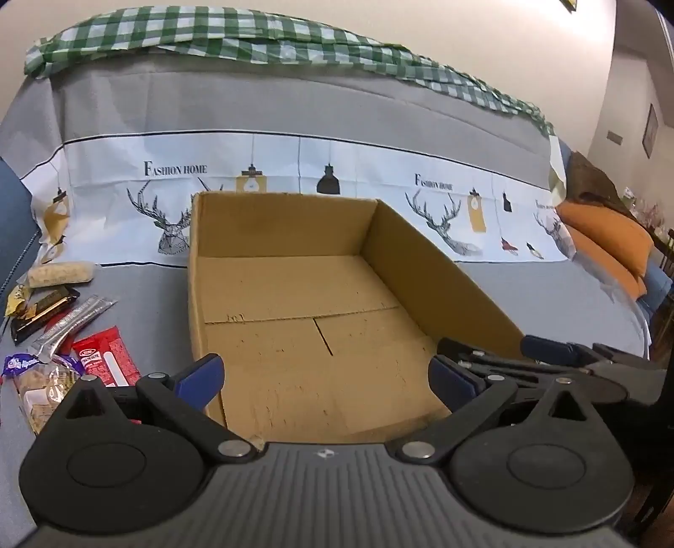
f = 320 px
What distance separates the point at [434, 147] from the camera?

59.4 cm.

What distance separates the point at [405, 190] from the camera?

59.1 cm.

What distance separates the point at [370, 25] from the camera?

44.4 cm.

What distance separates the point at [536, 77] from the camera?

75.6 cm.

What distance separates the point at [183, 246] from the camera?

44.7 cm.

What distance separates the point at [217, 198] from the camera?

29.8 cm.

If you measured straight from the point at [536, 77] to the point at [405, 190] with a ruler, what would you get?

83.5 cm.

